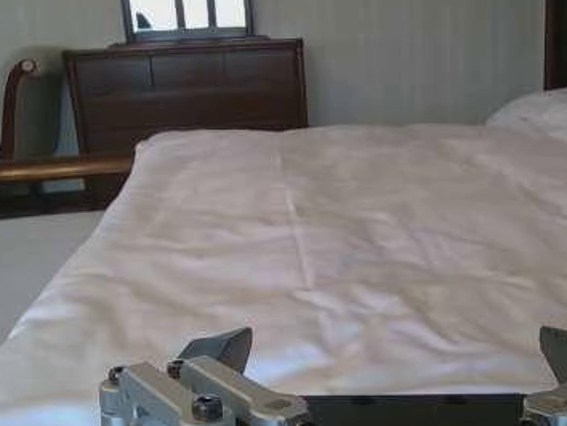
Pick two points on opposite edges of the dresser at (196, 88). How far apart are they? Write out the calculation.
Real size ≈ 113.3 cm
Edge pixels: (72, 104), (303, 76)
Size in the image = sqrt((303 - 72)^2 + (104 - 76)^2) = 233 px
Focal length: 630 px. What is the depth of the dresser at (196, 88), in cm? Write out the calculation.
Depth = focal length * real size / size in the image = 630 * 113.3 / 233 = 306.3 cm
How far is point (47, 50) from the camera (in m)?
2.901
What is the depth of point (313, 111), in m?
3.779
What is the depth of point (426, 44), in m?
3.832
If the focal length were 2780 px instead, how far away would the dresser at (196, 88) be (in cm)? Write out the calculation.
Depth = focal length * real size / size in the image = 2780 * 113.3 / 233 = 1351.8 cm
